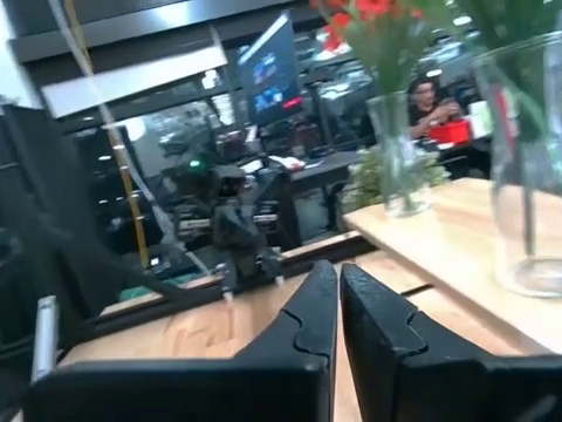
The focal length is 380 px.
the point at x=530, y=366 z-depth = 3.4cm
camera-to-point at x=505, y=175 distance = 21.7cm
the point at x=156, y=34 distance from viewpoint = 340.4cm
